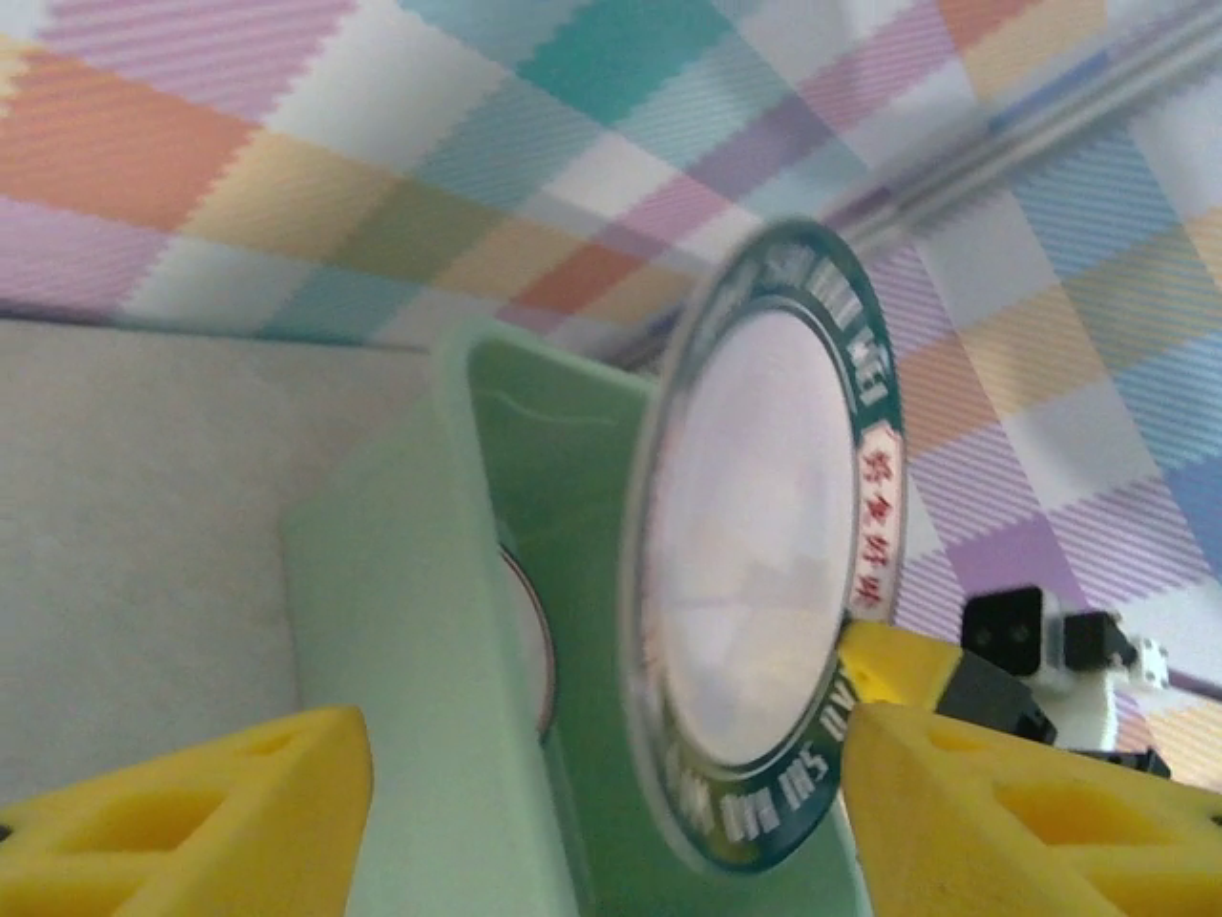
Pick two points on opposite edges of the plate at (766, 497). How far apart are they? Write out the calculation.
Physical span ~ 16.7 cm
Opposite edges: (721, 870), (802, 220)
Span in the image = sqrt((802 - 721)**2 + (870 - 220)**2) = 655 px
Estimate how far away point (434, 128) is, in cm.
38.8
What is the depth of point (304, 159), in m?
0.374
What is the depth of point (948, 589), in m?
0.685
